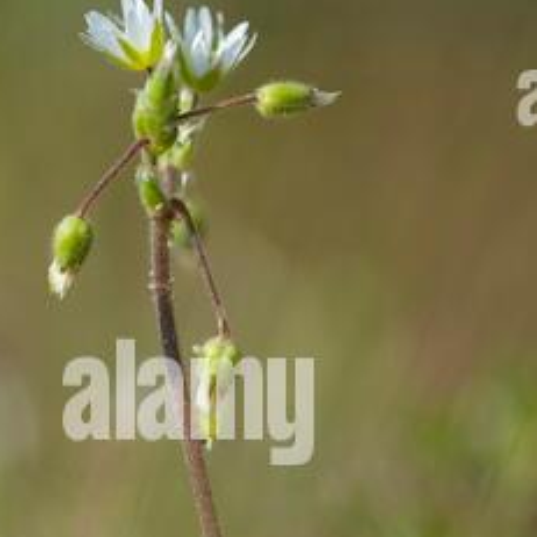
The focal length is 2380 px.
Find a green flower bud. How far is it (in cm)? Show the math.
Position in the image: (215, 382)
Edges: (208, 447), (222, 335)
Span in the image = √((222 - 208)² + (447 - 335)²) = 113 px
True span ≈ 1.2 cm
Distance = focal length × true span / span in the image = 2380 × 1.2 / 113 = 25.3 cm
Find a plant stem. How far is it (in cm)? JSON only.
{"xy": [187, 433], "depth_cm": 25.6}
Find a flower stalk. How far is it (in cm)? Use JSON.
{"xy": [170, 210], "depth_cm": 25.3}
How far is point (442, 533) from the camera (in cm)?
32.8
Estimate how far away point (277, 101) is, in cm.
26.0
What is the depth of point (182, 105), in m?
0.254
